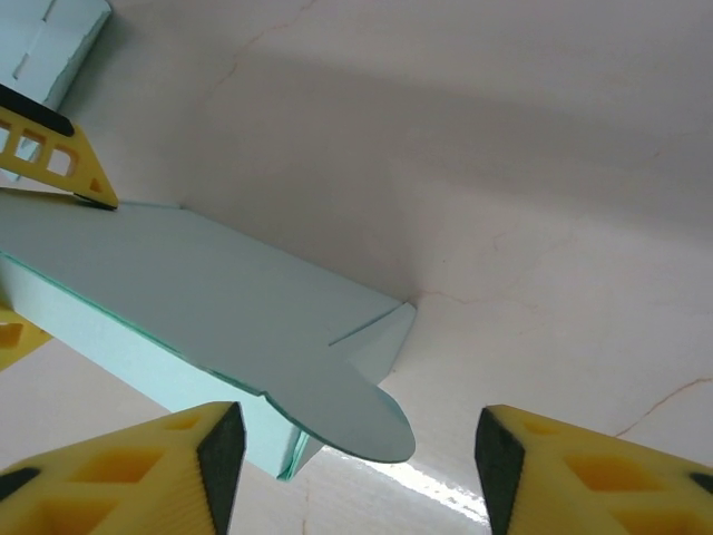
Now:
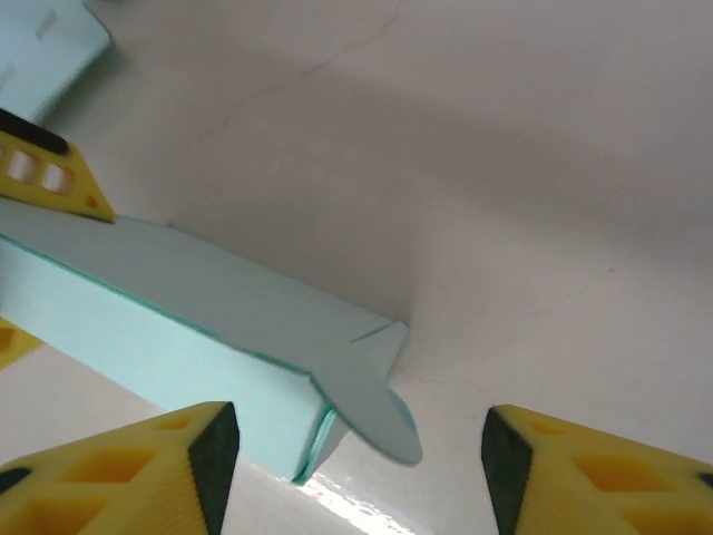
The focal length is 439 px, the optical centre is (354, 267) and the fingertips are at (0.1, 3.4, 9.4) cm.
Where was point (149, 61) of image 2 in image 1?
[150, 26]
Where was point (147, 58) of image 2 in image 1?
[148, 23]
